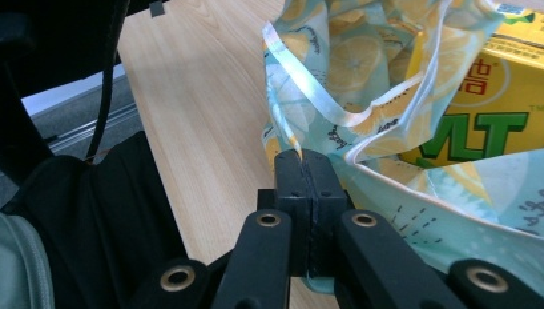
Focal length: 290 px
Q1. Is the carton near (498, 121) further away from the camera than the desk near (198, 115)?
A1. No

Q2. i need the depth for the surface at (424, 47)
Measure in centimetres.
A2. 10.6 cm

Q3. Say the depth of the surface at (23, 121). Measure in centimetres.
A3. 39.6 cm

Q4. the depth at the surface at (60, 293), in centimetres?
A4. 22.9 cm

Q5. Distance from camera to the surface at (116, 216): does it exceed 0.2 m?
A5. Yes

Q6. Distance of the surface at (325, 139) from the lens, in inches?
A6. 4.9 in

